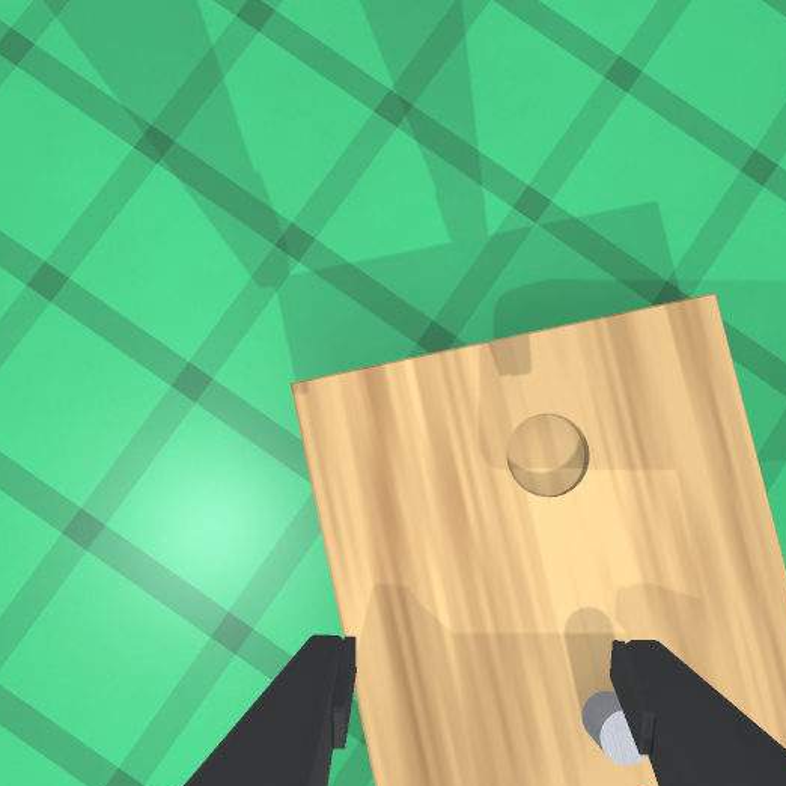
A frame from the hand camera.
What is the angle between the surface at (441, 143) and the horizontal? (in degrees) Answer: 0
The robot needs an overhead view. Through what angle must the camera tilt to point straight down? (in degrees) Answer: 6
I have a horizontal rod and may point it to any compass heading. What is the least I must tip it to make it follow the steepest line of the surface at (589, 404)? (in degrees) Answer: 0
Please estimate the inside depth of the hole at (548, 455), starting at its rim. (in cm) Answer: 0.4
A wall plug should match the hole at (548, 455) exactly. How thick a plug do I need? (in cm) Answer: 1.9
